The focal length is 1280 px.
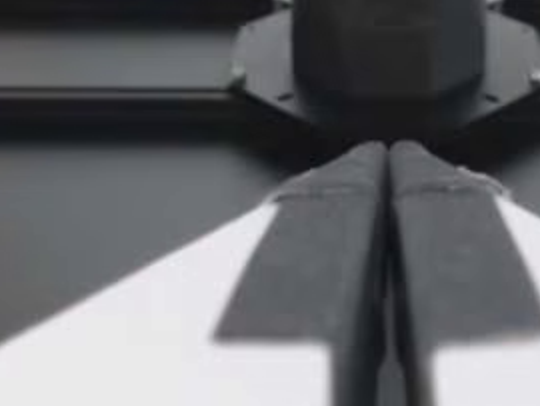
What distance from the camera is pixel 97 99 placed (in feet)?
2.66

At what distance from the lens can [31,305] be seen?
0.65m

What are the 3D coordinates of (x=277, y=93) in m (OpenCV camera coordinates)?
(0.004, -0.068, 0.792)

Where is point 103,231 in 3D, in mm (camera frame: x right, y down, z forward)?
(-89, 15, 706)

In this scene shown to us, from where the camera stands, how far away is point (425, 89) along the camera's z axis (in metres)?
0.78

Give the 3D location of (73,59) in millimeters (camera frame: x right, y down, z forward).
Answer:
(-134, -99, 892)

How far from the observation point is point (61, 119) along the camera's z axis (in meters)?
0.81

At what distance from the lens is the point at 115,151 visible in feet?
2.56

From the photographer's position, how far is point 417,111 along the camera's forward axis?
0.77 meters

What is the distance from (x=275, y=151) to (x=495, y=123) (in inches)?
5.31

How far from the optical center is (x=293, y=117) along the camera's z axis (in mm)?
771

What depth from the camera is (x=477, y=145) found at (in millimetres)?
760

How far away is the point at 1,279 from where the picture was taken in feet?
2.21

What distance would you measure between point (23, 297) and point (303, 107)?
0.21 meters

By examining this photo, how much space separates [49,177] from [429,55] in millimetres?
235
